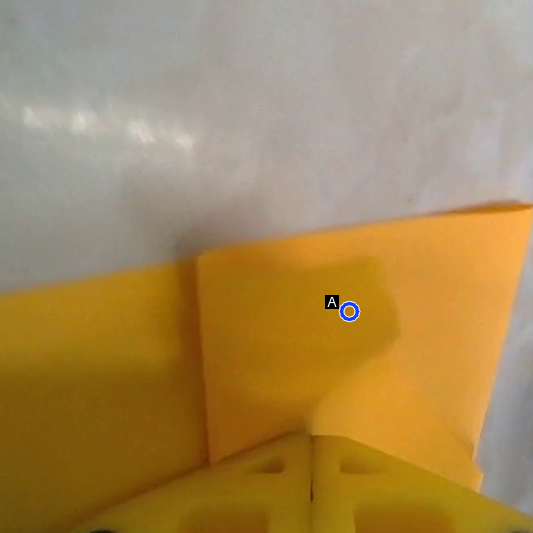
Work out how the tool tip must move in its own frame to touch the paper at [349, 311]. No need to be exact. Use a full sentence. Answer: From the current fingertip position, the paper at [349, 311] is reached by moving 0 inches right, 1 inch up and 0 inches forward.
